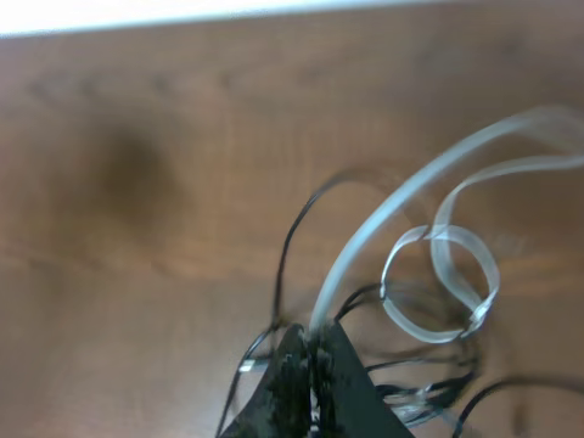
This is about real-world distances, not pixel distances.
How far would I have to move to get from the spot at pixel (x=376, y=241) to the spot at pixel (x=245, y=145) in a straight line? No need to be exact. Answer: approx. 19 cm
What is the true 3D distance from the spot at pixel (x=492, y=134) to the spot at pixel (x=245, y=387)? No need to be exact. Answer: approx. 37 cm
Now determine: the spot at pixel (x=352, y=55) or the spot at pixel (x=476, y=357), which is farther from the camera? Answer: the spot at pixel (x=352, y=55)
Distance of the spot at pixel (x=492, y=134) from the lens? No need to be exact. Answer: approx. 41 cm
